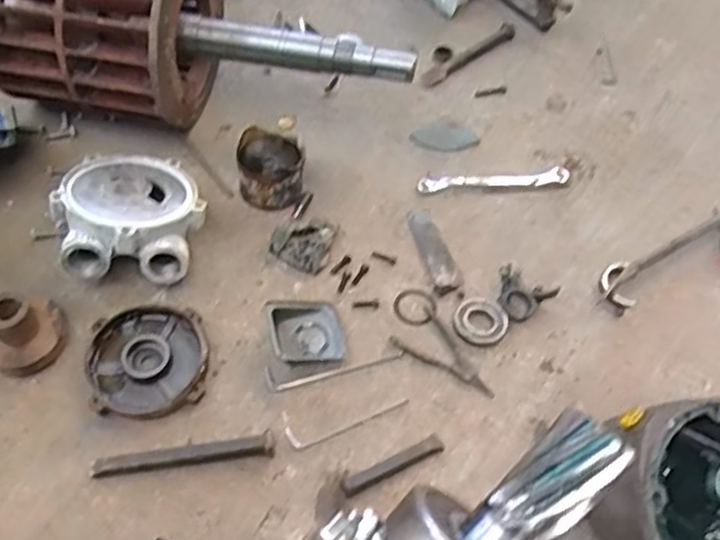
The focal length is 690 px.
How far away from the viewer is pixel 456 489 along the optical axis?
82.6 centimetres

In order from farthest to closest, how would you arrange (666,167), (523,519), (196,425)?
(666,167), (196,425), (523,519)

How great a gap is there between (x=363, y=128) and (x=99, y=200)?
45.9 cm

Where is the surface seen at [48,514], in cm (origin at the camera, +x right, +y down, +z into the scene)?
(-36.8, 29.0, 76.7)

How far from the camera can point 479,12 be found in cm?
136.2

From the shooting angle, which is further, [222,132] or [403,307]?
[222,132]

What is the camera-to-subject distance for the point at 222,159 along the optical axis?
113.7 centimetres

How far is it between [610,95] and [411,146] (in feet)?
1.205

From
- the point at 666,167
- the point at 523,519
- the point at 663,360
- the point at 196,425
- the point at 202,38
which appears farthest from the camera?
the point at 666,167

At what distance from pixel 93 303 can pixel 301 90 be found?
1.769ft

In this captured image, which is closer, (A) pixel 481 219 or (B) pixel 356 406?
(B) pixel 356 406

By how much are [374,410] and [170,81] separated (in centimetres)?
58.0

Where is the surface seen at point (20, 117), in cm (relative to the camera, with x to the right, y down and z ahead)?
(-61.5, -27.9, 118.3)

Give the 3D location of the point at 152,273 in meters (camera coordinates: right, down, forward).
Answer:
(-0.292, 0.004, 0.935)

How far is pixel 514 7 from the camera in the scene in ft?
4.475

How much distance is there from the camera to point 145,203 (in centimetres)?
95.3

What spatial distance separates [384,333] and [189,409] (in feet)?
0.906

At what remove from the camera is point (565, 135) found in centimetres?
118.6

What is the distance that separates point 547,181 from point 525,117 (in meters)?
0.155

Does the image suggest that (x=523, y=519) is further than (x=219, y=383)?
No

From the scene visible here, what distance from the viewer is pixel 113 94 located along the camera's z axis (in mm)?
1068

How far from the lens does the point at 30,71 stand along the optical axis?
1107 millimetres

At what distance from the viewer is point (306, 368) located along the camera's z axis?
89.1cm
